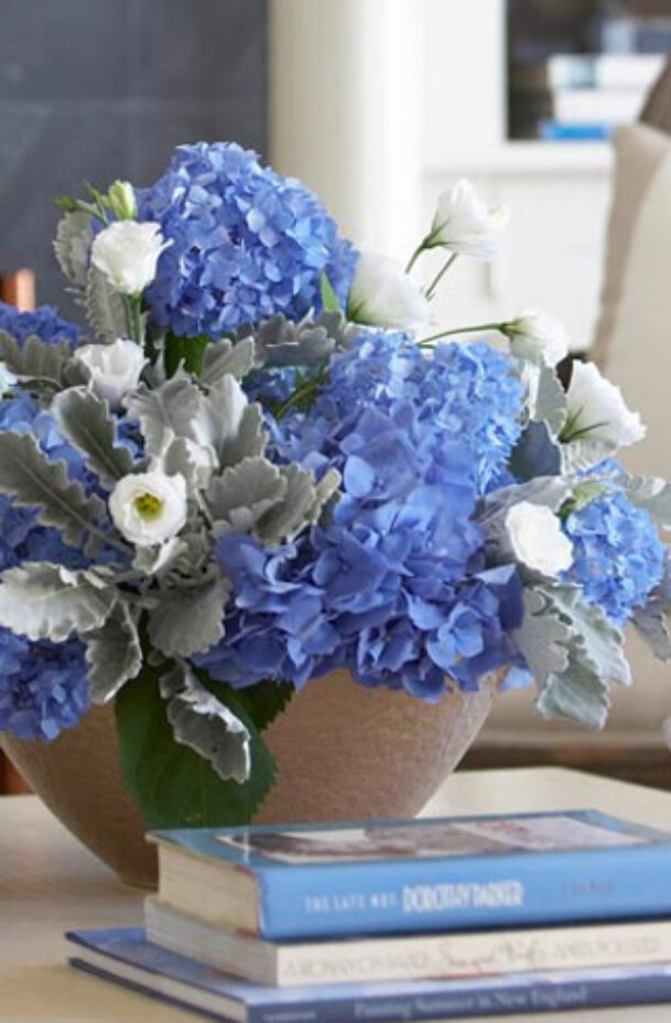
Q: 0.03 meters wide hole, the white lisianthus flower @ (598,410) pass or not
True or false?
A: false
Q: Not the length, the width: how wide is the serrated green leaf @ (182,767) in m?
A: ~0.08 meters
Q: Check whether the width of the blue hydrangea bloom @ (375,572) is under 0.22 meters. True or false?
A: true
